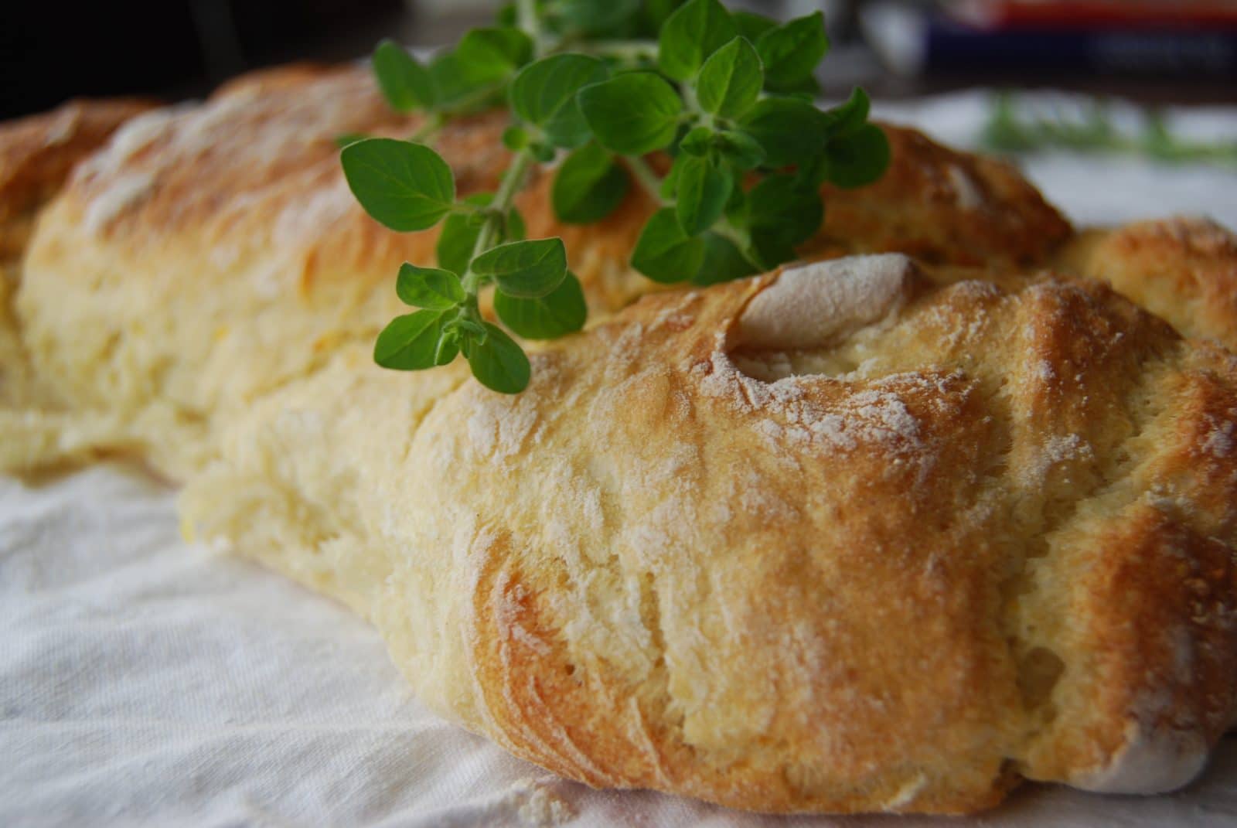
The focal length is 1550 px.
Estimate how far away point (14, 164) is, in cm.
36.3
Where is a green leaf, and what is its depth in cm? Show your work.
Pixel: (400, 182)
Edge pixels: (340, 152), (451, 208)
Size in the image = √((451 − 340)² + (208 − 152)²) = 124 px
Actual size ≈ 2.0 cm
Distance from the camera = focal length × actual size / size in the image = 1550 × 2.0 / 124 = 25.0 cm
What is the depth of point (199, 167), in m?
0.34
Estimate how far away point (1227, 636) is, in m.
0.22
